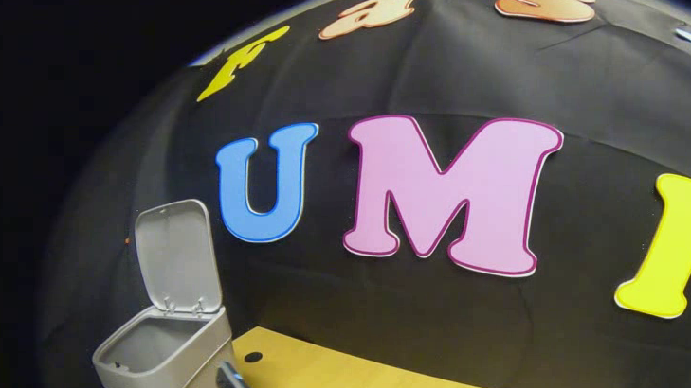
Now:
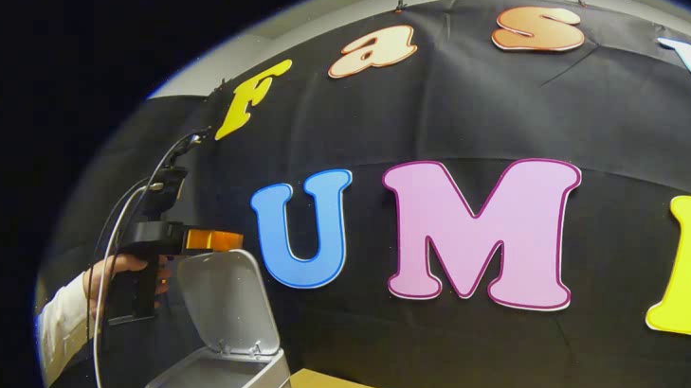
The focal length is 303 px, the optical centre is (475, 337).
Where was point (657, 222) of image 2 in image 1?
[639, 197]
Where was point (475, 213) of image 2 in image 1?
[442, 169]
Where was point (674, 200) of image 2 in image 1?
[661, 176]
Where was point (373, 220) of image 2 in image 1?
[335, 173]
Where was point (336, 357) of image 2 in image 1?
[290, 315]
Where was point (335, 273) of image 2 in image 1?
[290, 227]
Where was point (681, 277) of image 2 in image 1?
[658, 257]
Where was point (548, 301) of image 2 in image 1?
[512, 266]
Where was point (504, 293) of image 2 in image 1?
[465, 255]
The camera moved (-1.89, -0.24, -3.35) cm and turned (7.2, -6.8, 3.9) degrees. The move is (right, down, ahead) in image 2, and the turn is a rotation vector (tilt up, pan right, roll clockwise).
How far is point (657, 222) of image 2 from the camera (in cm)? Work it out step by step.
Match in image 1: (639, 197)
Lens distortion: too large to triangulate
Depth by eye: about 40.7 cm
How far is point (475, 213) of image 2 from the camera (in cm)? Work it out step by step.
Match in image 1: (442, 169)
Lens distortion: too large to triangulate
Depth by eye: about 47.8 cm
